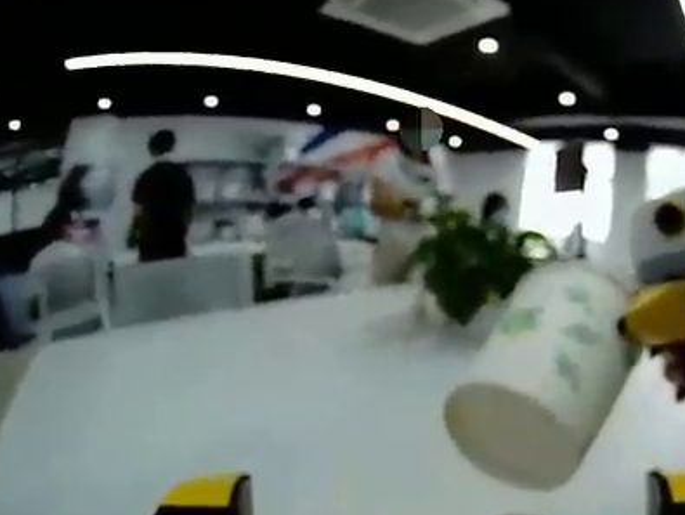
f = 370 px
Input: Is point (387, 422) farther from the camera than point (678, 132), or is it the other way around?
[A] point (678, 132)
[B] point (387, 422)
Output: [A]
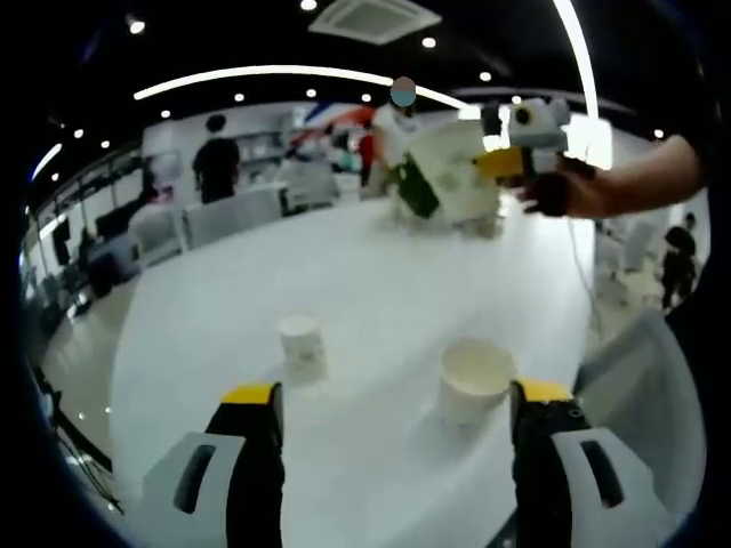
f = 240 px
Input: Is point (399, 191) farther from the camera than point (319, 117), or is it the other way around?
[A] point (399, 191)
[B] point (319, 117)
Output: [B]
